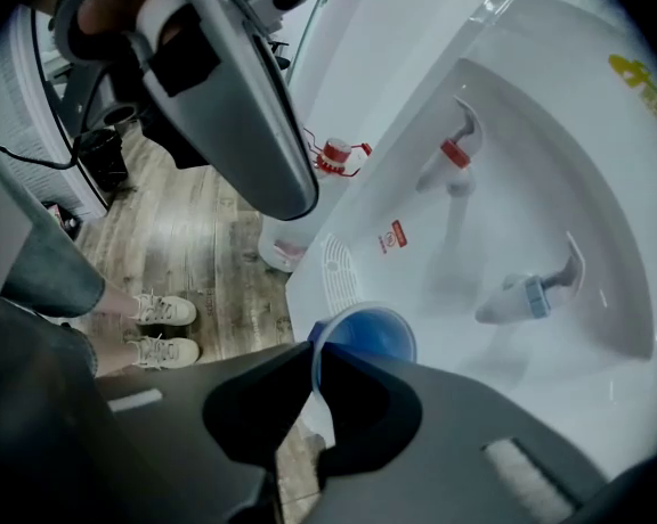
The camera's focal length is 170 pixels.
<question>Now determine: point column 370, row 195 or the cup located at column 379, row 334, which is farther from the camera?
A) the cup located at column 379, row 334 B) point column 370, row 195</question>
<answer>B</answer>
<question>How far away does point column 194, row 181 sit from the point where this was shot?
A) 141.4 cm B) 35.2 cm C) 283.4 cm D) 70.6 cm</question>
<answer>D</answer>
<question>distance from camera to point column 326, row 172?
A) 17.8 cm B) 36.8 cm</question>
<answer>B</answer>
<question>Distance from the cup located at column 379, row 334 to point column 448, row 260?
A) 14.3 cm B) 10.1 cm</question>
<answer>B</answer>
<question>Estimate how far point column 441, row 122 lies from point column 194, row 181 in the physical scene.
A) 200.6 cm B) 104.3 cm</question>
<answer>B</answer>
